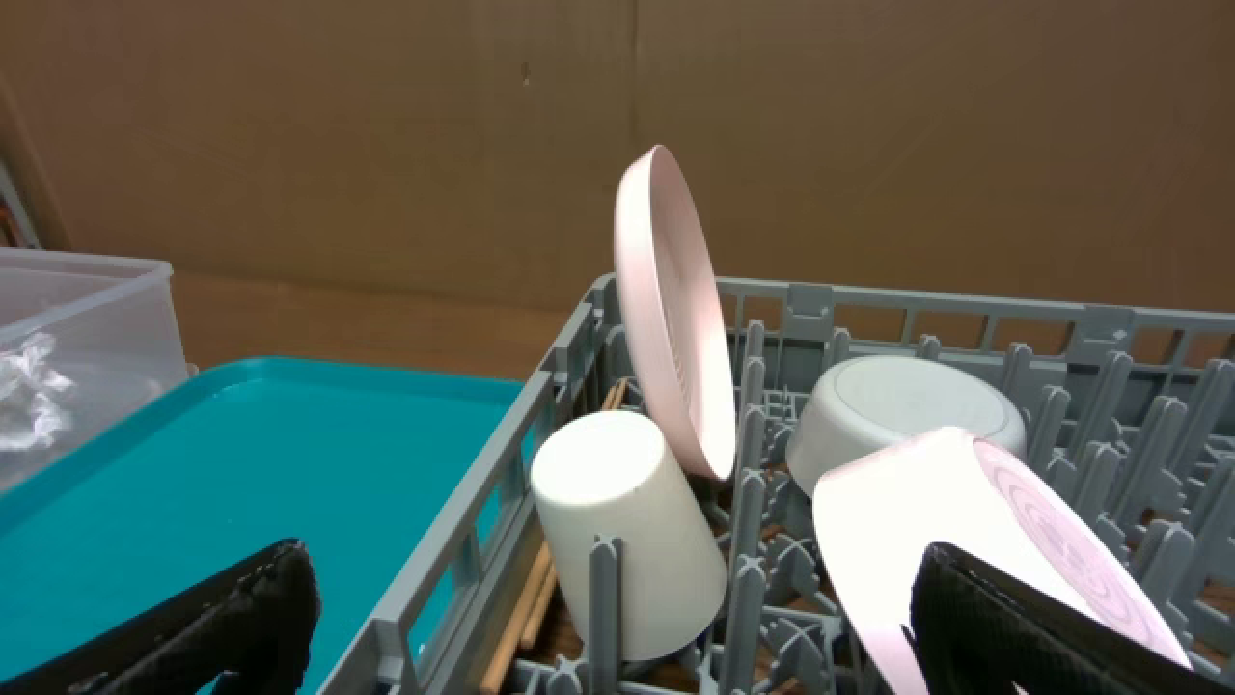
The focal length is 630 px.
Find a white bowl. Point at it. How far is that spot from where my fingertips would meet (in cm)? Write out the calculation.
Where the fingertips would meet: pixel (610, 575), depth ≈ 9.5 cm
White bowl: pixel (884, 396), depth ≈ 30.9 cm
Forward = object depth − fingertip depth = 30.9 − 9.5 = 21.4 cm
Right of the fingertips ≈ 13.6 cm
Down from the fingertips ≈ -0.9 cm
Straight-line distance = √(forward² + right² + down²) = √(21.4² + 13.6² + (-0.9)²) = 25.4 cm
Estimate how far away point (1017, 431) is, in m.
0.29
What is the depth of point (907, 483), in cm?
18.9
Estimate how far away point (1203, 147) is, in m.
0.47
